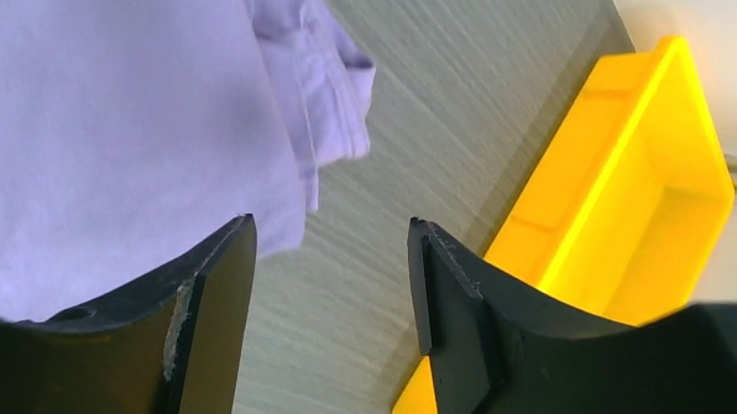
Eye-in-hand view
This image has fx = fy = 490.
Query: is the yellow tray seen at column 611, row 229 down or up from the lavender cloth seen at column 156, row 78 in the photo? one word answer
Result: down
Query: In the photo, is the lavender cloth seen at column 156, row 78 further right or further left than the yellow tray seen at column 611, row 229?
Result: left
Query: Would the fingertips undershoot the level of the yellow tray seen at column 611, row 229 were the gripper moved 30 cm forward along its axis? (Y/N)
Result: N
Query: Answer farther or closer: relative to the camera, which way must the lavender cloth seen at column 156, row 78 move to reach the yellow tray seen at column 611, row 229?
Result: farther
